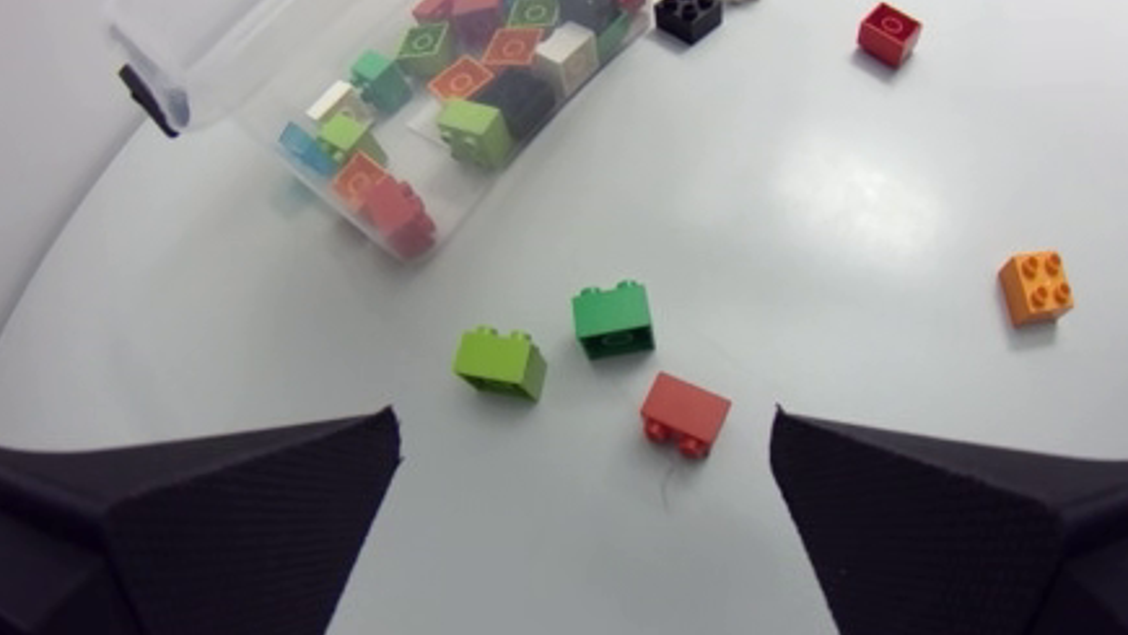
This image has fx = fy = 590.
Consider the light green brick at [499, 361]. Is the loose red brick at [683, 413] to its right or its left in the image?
right
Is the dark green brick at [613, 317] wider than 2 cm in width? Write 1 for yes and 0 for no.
1
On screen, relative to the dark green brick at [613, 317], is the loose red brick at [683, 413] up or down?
down
